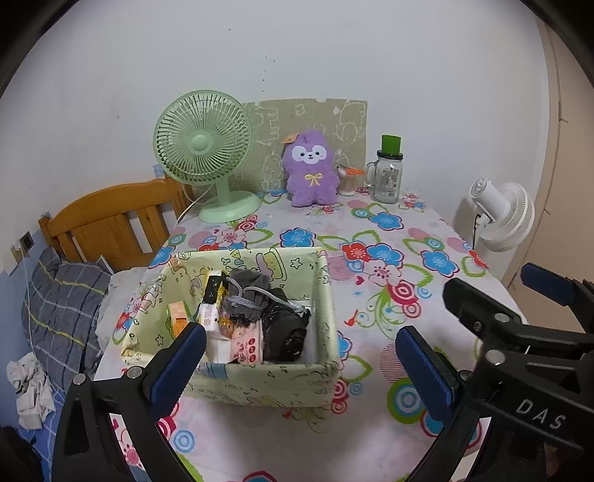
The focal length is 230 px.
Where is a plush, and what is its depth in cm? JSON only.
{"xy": [311, 169], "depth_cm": 54.5}
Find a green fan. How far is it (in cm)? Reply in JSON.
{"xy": [208, 148], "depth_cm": 39.4}
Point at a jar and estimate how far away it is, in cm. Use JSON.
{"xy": [388, 176], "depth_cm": 54.0}
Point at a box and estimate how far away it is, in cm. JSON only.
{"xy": [260, 386], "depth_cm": 16.1}
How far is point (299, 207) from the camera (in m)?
0.581
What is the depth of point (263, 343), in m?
0.215
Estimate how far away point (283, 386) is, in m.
0.159
